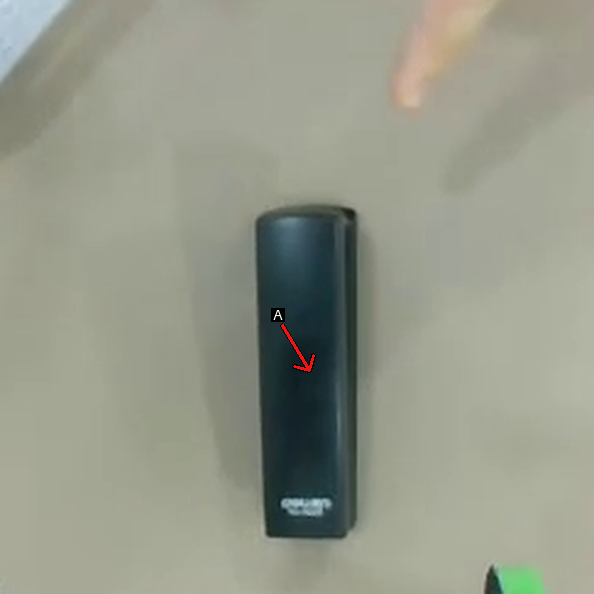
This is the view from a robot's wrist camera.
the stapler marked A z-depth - 11.3 in
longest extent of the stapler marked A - 4.4 in
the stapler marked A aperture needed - 1.2 in
